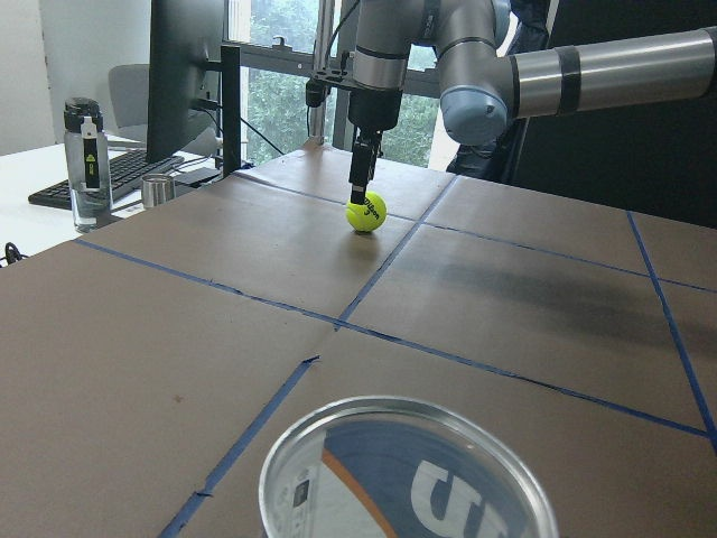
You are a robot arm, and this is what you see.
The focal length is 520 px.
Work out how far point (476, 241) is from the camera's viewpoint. 902 millimeters
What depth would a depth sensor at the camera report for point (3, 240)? 866 millimeters
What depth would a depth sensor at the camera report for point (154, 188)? 906 millimeters
